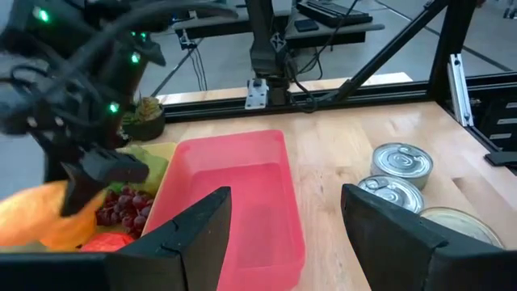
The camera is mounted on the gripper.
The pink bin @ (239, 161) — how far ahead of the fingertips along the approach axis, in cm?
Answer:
Close to 34.1 centimetres.
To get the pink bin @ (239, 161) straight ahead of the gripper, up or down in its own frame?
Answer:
It's down.
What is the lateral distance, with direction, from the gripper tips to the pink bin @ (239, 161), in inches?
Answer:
2.0 inches left, roughly.
